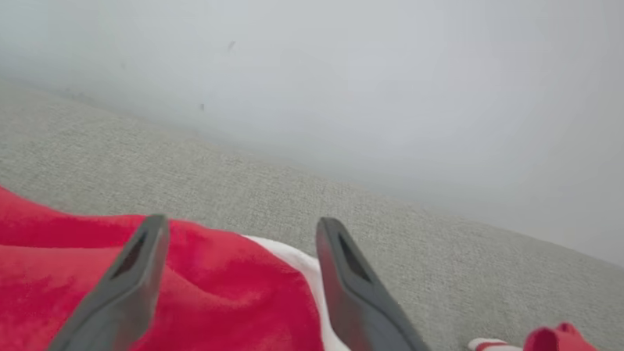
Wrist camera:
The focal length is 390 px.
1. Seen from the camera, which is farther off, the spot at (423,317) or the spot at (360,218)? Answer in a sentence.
When the spot at (423,317) and the spot at (360,218) are compared by camera distance, the farther is the spot at (360,218).
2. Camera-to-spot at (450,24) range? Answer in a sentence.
The spot at (450,24) has a depth from the camera of 36.5 centimeters.
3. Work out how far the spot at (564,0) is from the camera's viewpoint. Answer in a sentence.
The camera sees the spot at (564,0) at a depth of 34.0 centimeters.
